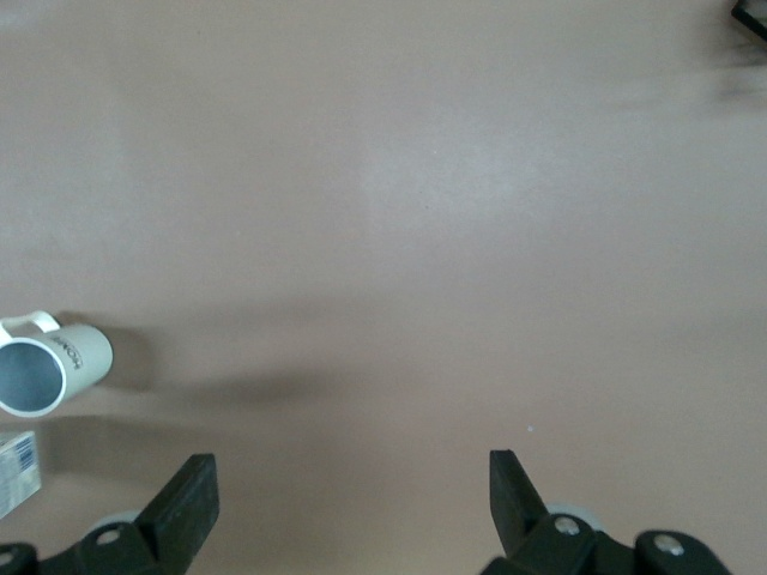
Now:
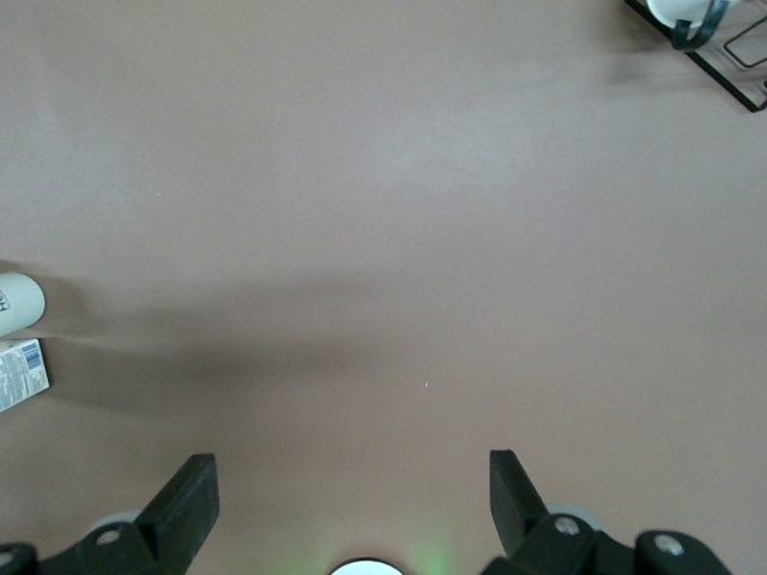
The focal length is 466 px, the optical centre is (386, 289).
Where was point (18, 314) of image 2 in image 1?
[89, 371]
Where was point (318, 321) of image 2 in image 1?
[411, 364]
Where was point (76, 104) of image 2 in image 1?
[150, 141]
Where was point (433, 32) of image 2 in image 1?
[531, 54]
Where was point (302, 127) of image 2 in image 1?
[394, 157]
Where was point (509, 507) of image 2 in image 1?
on the gripper
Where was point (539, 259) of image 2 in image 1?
[647, 287]
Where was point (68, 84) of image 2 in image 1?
[143, 120]
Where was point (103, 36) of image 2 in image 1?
[181, 69]
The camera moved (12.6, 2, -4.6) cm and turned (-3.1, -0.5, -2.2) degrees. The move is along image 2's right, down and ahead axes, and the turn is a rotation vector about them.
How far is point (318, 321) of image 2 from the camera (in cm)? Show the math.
Same point in image 1: (411, 364)
Lens distortion: small
Without the rotation = (411, 364) rotated by (3.1, 0.5, 2.2) degrees = (412, 339)
Parallax in x = 412 − 318 = 94 px
Pixels from centre = 412 − 386 = 26 px
Depth = (focal length × move right − pixels from centre × move ahead) ÷ parallax = (466 × 12.6 − 26 × (-4.6)) ÷ 94 = (5871.6 − (-119.6)) ÷ 94 = 5991.2 ÷ 94 = 63.7 cm
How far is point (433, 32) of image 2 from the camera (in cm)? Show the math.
Same point in image 1: (531, 54)
Lens distortion: small
Without the rotation = (531, 54) rotated by (3.1, 0.5, 2.2) degrees = (550, 27)
Parallax in x = 550 − 433 = 117 px
Pixels from centre = 550 − 386 = 164 px
Depth = (focal length × move right − pixels from centre × move ahead) ÷ parallax = (466 × 12.6 − 164 × (-4.6)) ÷ 117 = (5871.6 − (-754.4)) ÷ 117 = 6626 ÷ 117 = 56.6 cm
